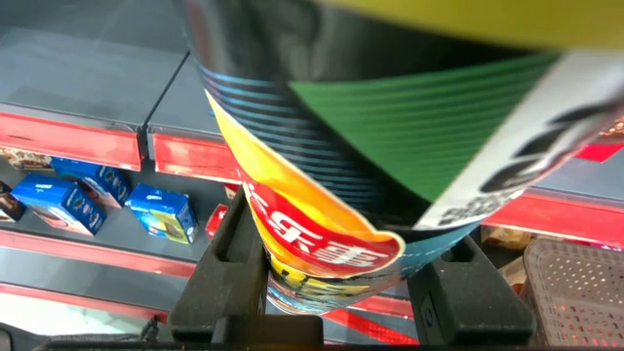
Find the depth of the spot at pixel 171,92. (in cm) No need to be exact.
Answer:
35
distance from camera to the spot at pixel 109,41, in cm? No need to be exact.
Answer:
39
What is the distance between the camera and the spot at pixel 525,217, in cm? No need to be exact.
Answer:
31
